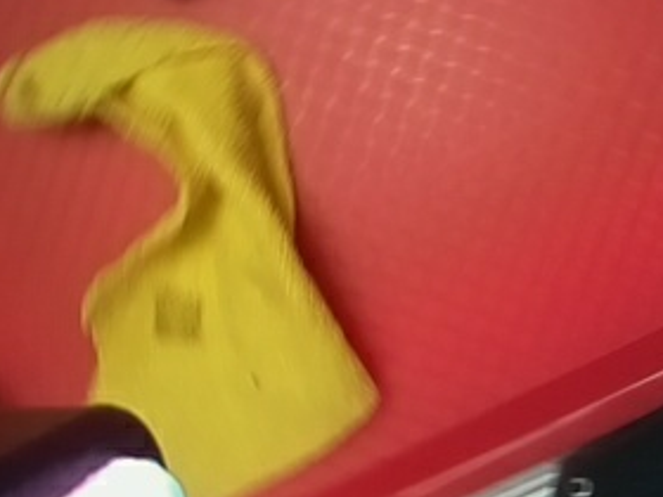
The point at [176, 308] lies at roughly 25.4 cm from the camera.
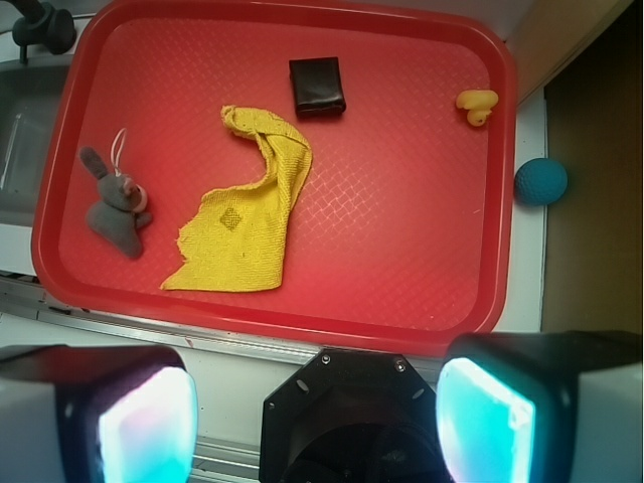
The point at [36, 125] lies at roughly 30.7 cm from the camera.
